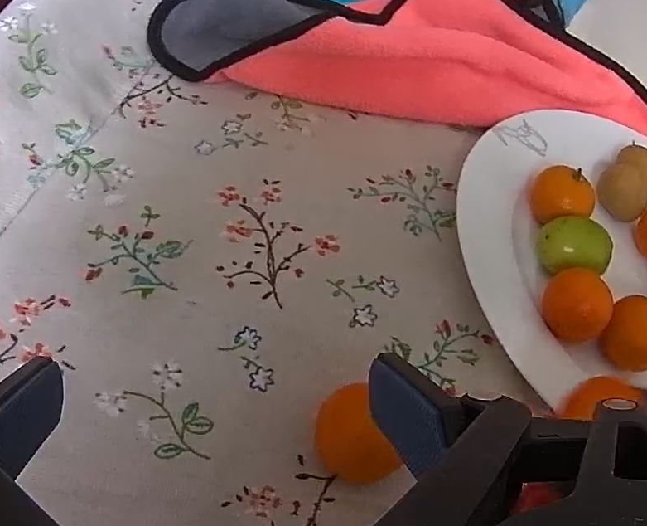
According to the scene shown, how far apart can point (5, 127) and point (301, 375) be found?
0.158m

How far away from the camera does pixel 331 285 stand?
0.795 ft

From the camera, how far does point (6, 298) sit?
0.208 m

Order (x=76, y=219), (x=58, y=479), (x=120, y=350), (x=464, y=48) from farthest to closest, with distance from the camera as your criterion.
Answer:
1. (x=464, y=48)
2. (x=76, y=219)
3. (x=120, y=350)
4. (x=58, y=479)

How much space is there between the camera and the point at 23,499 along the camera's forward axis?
67 millimetres

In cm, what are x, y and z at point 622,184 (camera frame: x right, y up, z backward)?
(15.3, 3.6, -28.6)

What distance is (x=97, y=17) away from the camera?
0.286 m

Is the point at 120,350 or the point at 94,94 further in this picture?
the point at 94,94

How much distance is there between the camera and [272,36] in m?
0.275

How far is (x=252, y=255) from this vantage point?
0.242m

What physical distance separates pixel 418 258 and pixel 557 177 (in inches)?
3.08

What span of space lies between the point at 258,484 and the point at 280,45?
0.634 feet

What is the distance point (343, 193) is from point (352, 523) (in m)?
0.143

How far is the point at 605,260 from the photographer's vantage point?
0.254 metres

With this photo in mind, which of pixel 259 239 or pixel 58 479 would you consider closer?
pixel 58 479

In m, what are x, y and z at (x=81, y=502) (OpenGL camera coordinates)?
(-0.073, -0.077, -0.175)

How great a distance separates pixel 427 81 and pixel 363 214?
90 millimetres

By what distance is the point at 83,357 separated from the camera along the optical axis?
0.203 metres

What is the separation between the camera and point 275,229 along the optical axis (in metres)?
0.253

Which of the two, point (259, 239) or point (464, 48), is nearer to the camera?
point (259, 239)

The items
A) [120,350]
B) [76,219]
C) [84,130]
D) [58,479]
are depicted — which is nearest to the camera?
[58,479]

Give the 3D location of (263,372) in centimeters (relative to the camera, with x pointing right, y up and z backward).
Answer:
(-2.1, -3.9, -21.5)

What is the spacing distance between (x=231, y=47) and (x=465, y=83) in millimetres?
124
